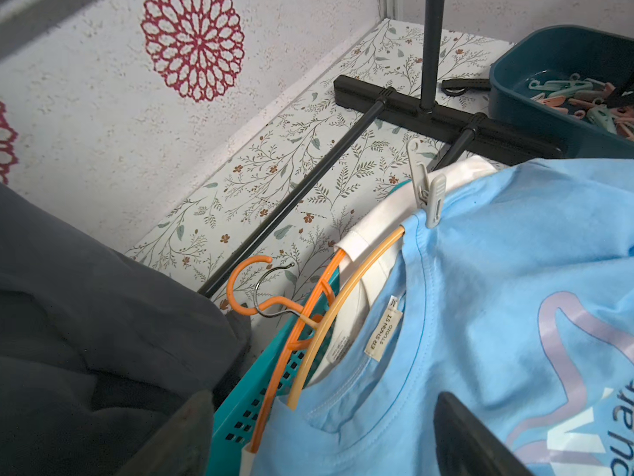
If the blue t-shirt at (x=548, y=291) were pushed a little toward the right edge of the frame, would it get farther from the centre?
yes

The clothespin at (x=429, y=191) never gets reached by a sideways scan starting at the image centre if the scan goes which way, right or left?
left

